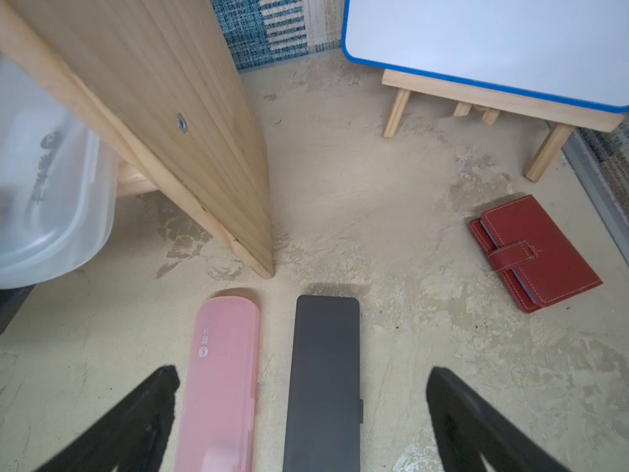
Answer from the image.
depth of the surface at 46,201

Approx. 12.3 cm.

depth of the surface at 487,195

Approx. 34.2 cm.

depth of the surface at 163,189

Approx. 14.3 cm.

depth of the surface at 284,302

Approx. 32.1 cm.

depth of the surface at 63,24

Approx. 8.2 cm.

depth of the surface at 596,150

Approx. 37.2 cm.

